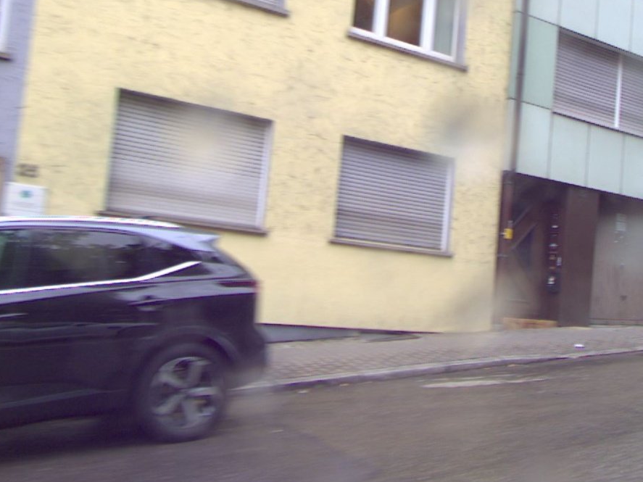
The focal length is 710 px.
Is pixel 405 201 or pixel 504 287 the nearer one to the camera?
pixel 405 201

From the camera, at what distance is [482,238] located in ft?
35.9

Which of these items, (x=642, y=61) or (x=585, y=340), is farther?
(x=642, y=61)

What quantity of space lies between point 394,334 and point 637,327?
3.94 metres

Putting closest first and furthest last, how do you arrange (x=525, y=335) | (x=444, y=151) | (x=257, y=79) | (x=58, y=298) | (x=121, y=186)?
(x=58, y=298) < (x=121, y=186) < (x=257, y=79) < (x=525, y=335) < (x=444, y=151)

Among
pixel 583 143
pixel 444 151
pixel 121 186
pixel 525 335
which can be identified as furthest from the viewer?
pixel 583 143

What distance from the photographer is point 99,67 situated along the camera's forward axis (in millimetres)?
8116

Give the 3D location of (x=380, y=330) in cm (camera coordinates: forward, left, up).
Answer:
(973, -82, -117)

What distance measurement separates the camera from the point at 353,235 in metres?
9.78

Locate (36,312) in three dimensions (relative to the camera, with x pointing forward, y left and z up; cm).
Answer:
(482, 188, -45)

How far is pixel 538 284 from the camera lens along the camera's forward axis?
11.9 meters

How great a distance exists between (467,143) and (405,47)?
1.71 meters

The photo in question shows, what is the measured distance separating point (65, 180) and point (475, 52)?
6.26 meters

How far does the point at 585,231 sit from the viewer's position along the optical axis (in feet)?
39.1

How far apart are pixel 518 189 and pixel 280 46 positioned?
15.8 ft

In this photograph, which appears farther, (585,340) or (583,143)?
(583,143)

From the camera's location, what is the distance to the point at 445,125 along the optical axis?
34.5ft

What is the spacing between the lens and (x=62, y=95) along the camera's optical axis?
26.0 ft

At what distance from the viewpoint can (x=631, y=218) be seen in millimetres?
12996

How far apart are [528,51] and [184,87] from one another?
18.7ft

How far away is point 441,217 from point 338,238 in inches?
73.2

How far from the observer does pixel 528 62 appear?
36.6 ft

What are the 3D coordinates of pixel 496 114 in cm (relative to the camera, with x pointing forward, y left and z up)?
(1099, -274, 190)
